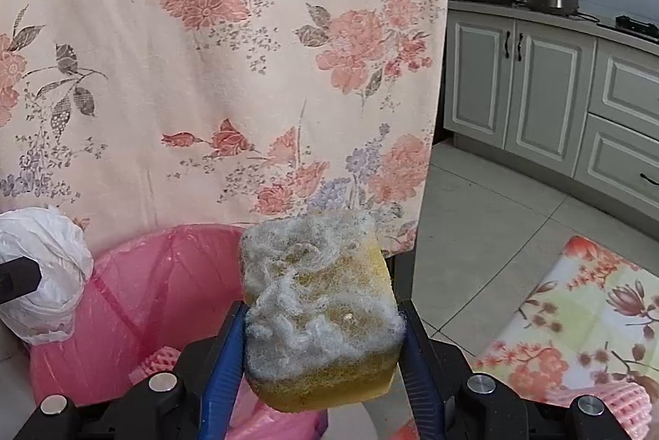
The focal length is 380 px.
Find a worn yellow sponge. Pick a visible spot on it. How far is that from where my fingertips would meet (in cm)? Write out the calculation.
Where the fingertips would meet: pixel (325, 323), depth: about 12.9 cm
Worn yellow sponge: pixel (320, 323), depth: about 10.5 cm
Forward = object depth - fingertip depth = 10.5 - 12.9 = -2.4 cm
Right of the fingertips: about -0.2 cm
Down from the fingertips: about -0.7 cm
Total distance = sqrt(forward^2 + right^2 + down^2) = sqrt((-2.4)^2 + (-0.2)^2 + (-0.7)^2) = 2.5 cm
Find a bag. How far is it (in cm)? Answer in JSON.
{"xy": [62, 261], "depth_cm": 16.7}
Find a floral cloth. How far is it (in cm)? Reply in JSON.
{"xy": [594, 304], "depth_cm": 30.0}
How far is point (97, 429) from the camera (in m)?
0.06
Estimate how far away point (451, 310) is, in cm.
108.0
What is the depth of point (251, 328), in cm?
10.6
